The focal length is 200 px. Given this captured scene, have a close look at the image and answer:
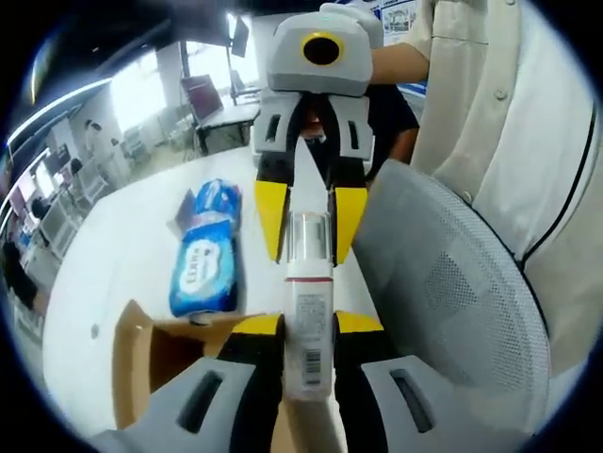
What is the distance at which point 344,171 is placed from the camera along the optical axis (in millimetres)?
120

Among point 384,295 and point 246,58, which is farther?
point 246,58

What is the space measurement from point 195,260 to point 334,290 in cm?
23.2

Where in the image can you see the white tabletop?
(132, 226)

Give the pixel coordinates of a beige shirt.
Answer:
(480, 104)

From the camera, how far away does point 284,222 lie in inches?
4.61

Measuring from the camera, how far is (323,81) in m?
0.117

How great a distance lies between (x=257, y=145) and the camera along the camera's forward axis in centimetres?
12.2

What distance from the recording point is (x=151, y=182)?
618mm

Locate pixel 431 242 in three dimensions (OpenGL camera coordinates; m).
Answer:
(0.165, -0.024, -0.229)

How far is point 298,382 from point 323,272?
0.069 m

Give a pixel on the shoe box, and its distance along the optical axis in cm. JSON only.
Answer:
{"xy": [155, 340], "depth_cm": 15.2}

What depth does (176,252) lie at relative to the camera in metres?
0.354

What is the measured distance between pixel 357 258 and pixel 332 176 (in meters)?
0.261

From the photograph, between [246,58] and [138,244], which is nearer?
[138,244]

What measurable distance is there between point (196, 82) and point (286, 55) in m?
0.914

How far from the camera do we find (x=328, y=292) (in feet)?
0.347

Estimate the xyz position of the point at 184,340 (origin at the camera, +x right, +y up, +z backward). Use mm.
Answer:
(-170, -158, -198)

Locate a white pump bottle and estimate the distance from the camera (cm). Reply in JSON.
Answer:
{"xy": [309, 311], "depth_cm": 10.0}

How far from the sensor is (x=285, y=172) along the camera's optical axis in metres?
0.118
